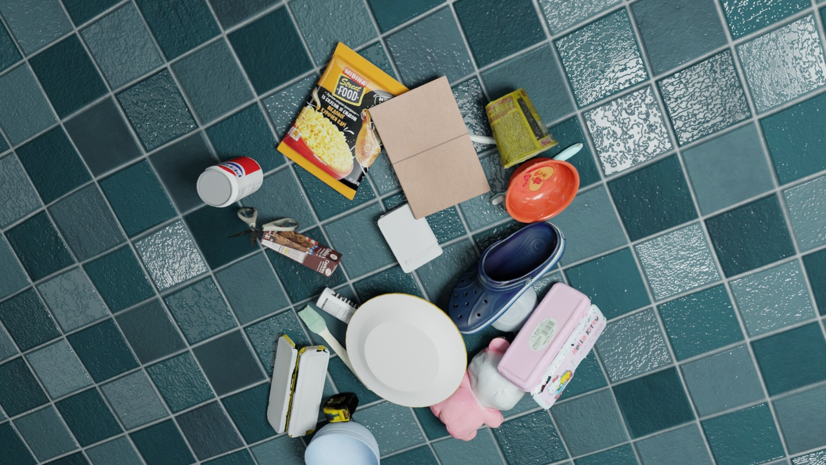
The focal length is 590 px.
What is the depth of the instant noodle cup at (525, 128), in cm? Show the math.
Edges: (502, 96), (531, 157)
Actual size: about 11.1 cm
Size in the image = sqrt((531 - 502)^2 + (157 - 96)^2) = 68 px
Depth = focal length * actual size / size in the image = 590 * 11.1 / 68 = 96.3 cm
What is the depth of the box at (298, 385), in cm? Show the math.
Edges: (306, 346), (291, 437)
Actual size: about 18.7 cm
Size in the image = sqrt((306 - 291)^2 + (437 - 346)^2) = 92 px
Depth = focal length * actual size / size in the image = 590 * 18.7 / 92 = 119.9 cm
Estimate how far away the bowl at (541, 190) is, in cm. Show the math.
Edges: (506, 190), (578, 190)
Actual size: about 12.0 cm
Size in the image = 578 - 506 = 72 px
Depth = focal length * actual size / size in the image = 590 * 12.0 / 72 = 98.3 cm
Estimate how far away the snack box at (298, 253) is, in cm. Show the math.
Edges: (263, 231), (336, 267)
Actual size: about 15.1 cm
Size in the image = sqrt((336 - 263)^2 + (267 - 231)^2) = 81 px
Depth = focal length * actual size / size in the image = 590 * 15.1 / 81 = 110.0 cm
